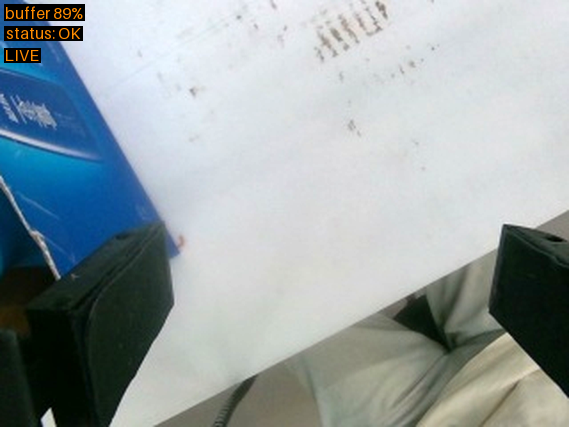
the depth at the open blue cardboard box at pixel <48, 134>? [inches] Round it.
10
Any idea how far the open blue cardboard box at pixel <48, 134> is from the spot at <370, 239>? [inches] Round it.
10
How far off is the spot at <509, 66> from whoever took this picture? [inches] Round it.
13
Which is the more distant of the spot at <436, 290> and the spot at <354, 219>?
spot at <436, 290>
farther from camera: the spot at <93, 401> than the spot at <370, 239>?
No
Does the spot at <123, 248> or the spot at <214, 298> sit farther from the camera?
spot at <214, 298>
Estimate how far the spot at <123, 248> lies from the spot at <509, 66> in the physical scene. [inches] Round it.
15
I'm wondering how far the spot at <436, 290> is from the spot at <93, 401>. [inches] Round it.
21
